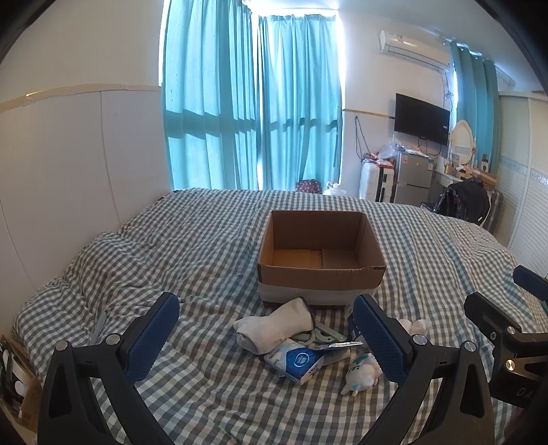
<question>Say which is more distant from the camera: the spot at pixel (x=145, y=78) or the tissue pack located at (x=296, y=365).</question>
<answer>The spot at pixel (x=145, y=78)</answer>
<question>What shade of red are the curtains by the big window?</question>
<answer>Turquoise</answer>
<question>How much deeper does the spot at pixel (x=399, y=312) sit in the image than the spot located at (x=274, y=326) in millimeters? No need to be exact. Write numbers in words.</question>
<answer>Forty-three millimetres</answer>
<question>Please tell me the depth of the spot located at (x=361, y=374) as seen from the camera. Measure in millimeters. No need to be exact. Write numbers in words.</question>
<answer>Two hundred five millimetres</answer>
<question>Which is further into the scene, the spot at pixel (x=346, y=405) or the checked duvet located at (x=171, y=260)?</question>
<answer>The checked duvet located at (x=171, y=260)</answer>
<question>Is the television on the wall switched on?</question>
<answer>No, its screen is dark.</answer>
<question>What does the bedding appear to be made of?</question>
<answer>It seems to be made of woven fabric, perhaps cotton.</answer>
